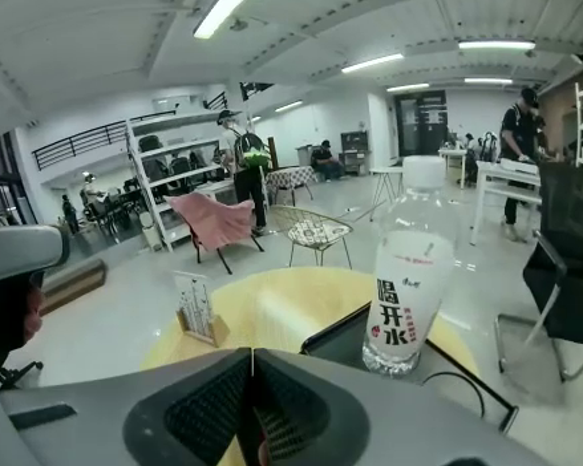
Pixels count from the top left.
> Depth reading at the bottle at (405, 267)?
0.15 meters
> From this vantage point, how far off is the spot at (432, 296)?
0.14 meters
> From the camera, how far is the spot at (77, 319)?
1.32 meters
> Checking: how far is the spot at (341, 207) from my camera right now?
3.27 meters
